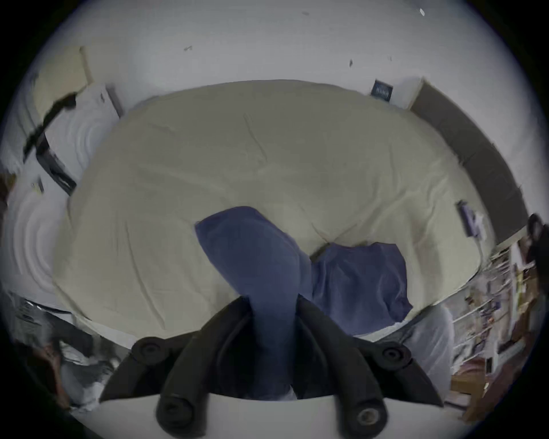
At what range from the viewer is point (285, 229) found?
29.5 centimetres

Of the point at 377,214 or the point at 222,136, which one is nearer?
the point at 377,214

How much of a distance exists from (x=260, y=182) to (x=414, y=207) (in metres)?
0.42

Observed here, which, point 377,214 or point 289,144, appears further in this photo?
point 289,144

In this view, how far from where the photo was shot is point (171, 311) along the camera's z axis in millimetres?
225

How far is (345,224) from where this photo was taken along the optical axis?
0.31 metres

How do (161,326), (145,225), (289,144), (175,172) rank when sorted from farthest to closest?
1. (289,144)
2. (175,172)
3. (145,225)
4. (161,326)

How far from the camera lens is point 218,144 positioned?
1.285ft

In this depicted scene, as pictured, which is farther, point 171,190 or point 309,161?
point 309,161

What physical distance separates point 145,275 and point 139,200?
0.19 meters

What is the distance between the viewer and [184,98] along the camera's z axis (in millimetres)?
580

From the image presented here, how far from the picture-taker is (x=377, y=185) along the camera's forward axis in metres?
0.36

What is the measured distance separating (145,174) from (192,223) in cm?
24.4

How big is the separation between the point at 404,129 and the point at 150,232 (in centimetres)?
105.9

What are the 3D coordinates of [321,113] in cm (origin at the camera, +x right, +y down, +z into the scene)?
(17.5, -40.3, 50.8)

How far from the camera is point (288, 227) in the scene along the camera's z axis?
29.7cm

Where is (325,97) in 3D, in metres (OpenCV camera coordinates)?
(0.240, -0.583, 0.603)

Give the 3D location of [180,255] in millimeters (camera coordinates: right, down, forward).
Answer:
(-178, 66, 269)

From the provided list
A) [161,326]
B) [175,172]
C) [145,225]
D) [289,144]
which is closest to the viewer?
[161,326]

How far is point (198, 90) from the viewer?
2.080 ft

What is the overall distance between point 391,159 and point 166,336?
2.429 ft

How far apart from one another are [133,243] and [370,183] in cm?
58.6

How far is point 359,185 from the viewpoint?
1.161 feet
